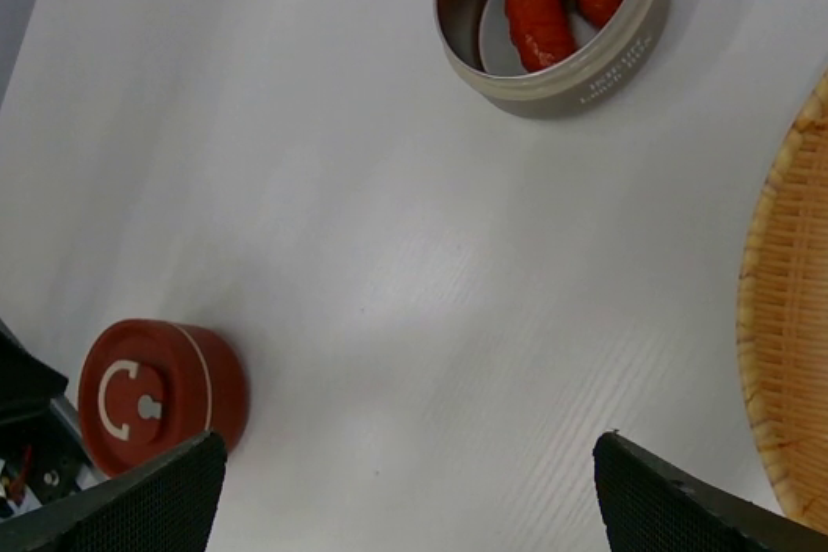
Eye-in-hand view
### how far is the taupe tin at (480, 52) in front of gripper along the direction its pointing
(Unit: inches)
11 in in the pointing direction.

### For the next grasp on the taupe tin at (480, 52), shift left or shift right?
Right!

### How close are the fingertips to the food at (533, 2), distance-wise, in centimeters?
Distance is 27 cm.

